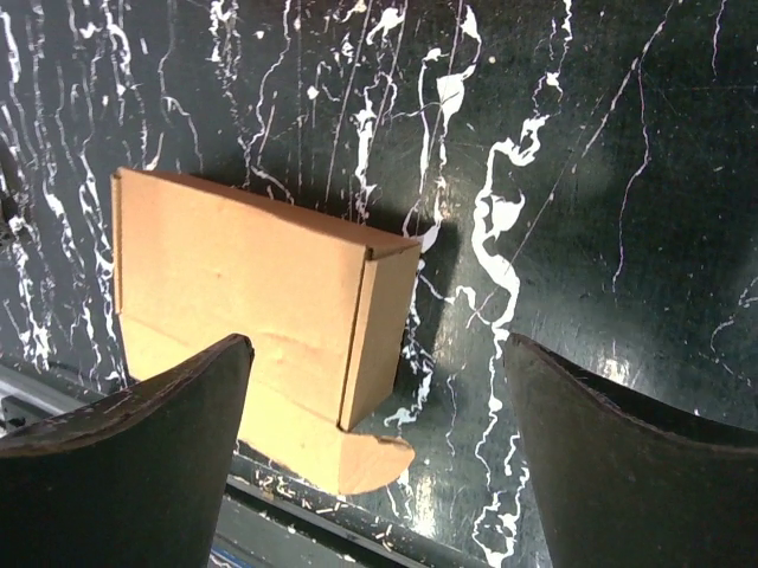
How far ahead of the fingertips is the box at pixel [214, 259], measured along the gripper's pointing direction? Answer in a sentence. Measured along the approach axis, the fingertips are short of the box at pixel [214, 259] by 0.088 meters.
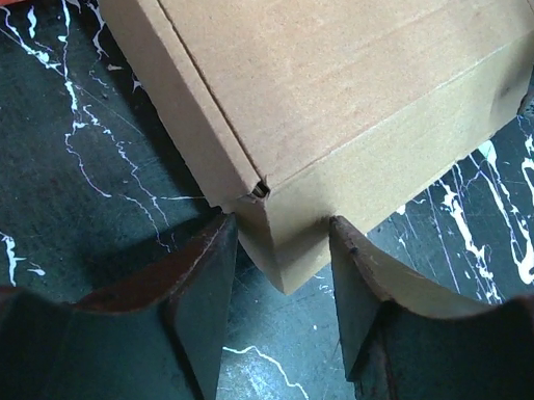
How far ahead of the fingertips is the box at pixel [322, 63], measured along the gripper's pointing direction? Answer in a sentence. Measured along the approach axis, the fingertips are short of the box at pixel [322, 63] by 0.039 meters.
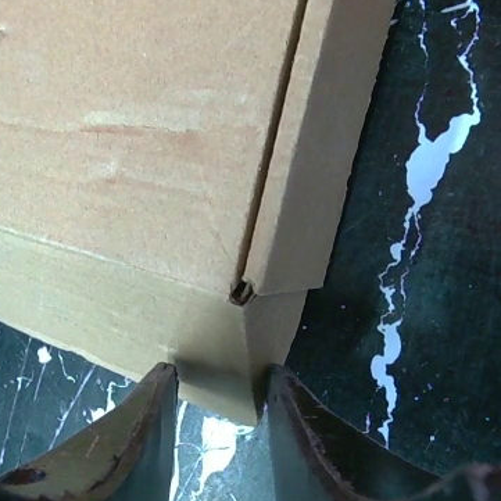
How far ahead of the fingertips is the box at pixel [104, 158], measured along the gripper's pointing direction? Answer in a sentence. Measured along the approach axis, the fingertips are short of the box at pixel [104, 158] by 0.030 meters.
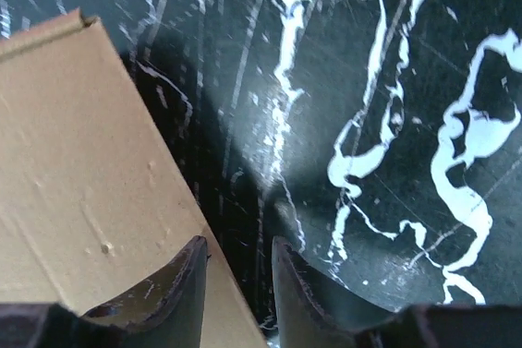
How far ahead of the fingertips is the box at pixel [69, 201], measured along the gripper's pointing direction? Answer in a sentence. Measured along the approach axis, the fingertips are short of the box at pixel [69, 201] by 0.011 meters.
